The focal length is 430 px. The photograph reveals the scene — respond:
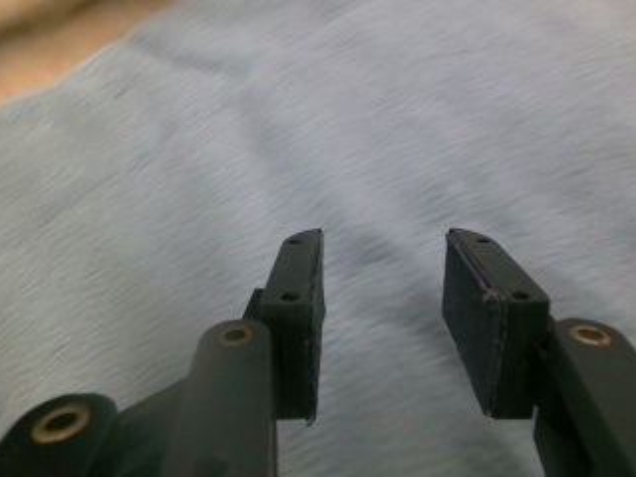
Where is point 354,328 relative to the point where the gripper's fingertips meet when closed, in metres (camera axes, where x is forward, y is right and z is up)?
(0.028, -0.004, -0.023)

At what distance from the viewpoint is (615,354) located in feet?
0.200

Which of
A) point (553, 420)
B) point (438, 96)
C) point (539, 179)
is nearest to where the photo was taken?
point (553, 420)

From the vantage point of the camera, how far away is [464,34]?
20.1 cm

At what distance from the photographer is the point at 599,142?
151 mm

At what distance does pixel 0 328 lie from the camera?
17.6 centimetres

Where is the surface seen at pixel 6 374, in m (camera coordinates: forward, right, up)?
(0.164, -0.113, -0.050)

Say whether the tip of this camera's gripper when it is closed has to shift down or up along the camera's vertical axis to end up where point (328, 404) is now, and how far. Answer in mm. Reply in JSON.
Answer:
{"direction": "down", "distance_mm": 43}

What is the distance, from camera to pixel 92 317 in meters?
0.169

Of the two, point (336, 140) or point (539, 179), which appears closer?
point (539, 179)

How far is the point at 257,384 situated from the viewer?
6.0 centimetres

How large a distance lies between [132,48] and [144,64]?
0.022 metres

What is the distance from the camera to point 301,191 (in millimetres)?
175

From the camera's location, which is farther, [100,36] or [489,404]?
[100,36]

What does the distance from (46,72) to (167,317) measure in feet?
0.694

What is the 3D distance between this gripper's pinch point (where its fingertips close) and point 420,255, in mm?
41

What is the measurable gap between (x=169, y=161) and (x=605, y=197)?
0.179 metres

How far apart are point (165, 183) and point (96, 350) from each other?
0.247ft

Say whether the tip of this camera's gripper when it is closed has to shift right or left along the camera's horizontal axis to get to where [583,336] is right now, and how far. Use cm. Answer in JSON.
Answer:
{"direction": "right", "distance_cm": 2.6}

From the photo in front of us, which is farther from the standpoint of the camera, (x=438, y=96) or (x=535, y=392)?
(x=438, y=96)

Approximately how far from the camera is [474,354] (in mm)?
82

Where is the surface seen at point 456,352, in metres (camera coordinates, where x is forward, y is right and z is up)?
(0.128, 0.042, -0.034)

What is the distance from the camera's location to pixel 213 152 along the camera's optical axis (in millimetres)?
200

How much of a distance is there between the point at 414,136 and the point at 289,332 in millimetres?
124

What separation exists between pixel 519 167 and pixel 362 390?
98 mm

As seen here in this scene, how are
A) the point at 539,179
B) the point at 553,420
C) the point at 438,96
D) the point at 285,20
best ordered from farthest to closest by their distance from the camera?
the point at 285,20 → the point at 438,96 → the point at 539,179 → the point at 553,420

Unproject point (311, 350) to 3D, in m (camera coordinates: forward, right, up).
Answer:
(0.078, -0.001, -0.020)
